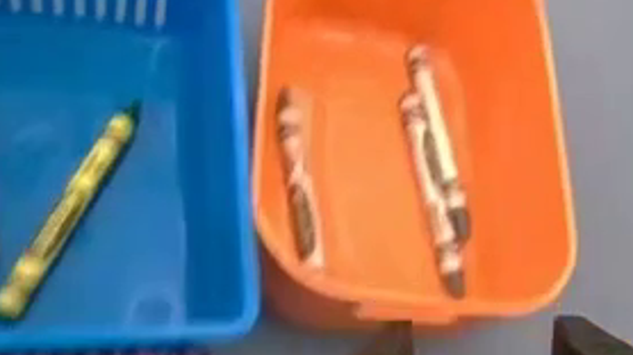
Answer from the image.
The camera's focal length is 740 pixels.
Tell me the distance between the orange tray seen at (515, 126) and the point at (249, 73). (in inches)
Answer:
I get 4.3 in.
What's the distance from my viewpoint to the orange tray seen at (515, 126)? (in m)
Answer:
About 0.279 m.
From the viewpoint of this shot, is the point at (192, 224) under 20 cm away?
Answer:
nope
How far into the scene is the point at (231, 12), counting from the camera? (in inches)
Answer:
Roughly 9.6 in.
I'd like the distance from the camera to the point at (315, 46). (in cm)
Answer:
Roughly 31.9 cm from the viewpoint.
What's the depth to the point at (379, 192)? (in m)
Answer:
Around 0.291 m.
